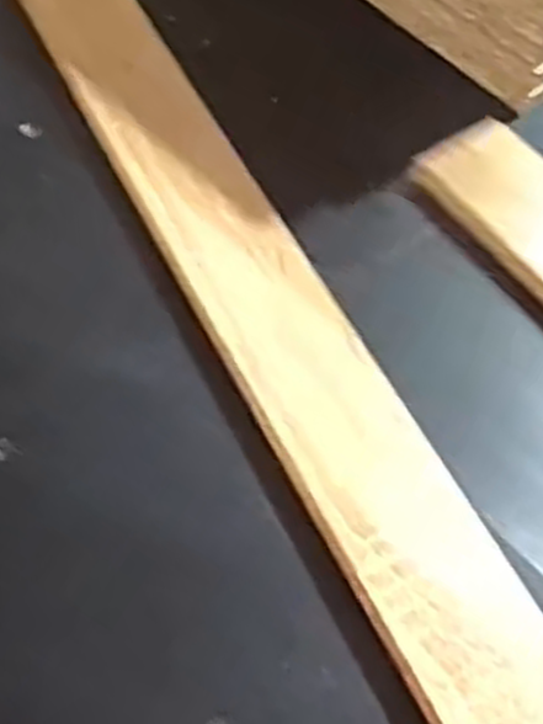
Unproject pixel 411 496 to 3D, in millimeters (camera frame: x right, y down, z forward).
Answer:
(51, 49, 367)

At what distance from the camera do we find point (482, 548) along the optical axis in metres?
0.358

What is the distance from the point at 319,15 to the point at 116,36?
1.812 ft

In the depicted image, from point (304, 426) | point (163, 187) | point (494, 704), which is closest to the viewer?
point (494, 704)

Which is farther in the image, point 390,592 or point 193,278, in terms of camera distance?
point 193,278

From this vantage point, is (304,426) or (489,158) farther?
(489,158)

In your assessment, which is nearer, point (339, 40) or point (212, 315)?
point (212, 315)

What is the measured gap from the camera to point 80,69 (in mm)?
460

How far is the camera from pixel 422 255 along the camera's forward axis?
0.444 metres

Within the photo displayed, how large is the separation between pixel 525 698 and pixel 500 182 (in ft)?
0.768

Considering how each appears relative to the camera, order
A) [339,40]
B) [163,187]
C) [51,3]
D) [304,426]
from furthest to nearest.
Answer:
[339,40]
[51,3]
[163,187]
[304,426]

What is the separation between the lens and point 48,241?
1.422 feet

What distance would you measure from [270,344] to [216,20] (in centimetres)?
65.4

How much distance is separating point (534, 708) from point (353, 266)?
7.76 inches

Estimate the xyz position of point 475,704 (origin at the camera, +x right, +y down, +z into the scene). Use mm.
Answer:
(66, 111, 333)

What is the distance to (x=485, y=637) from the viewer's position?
34.4 centimetres

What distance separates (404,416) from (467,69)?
22.1 centimetres

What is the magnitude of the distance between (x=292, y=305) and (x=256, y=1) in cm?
64.6

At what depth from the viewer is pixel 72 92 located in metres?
0.464

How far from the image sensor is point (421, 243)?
44.5cm

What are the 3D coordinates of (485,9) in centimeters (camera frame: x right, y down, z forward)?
(10.7, -17.5, 48.0)

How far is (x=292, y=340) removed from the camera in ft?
1.309

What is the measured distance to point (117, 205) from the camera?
44.0cm
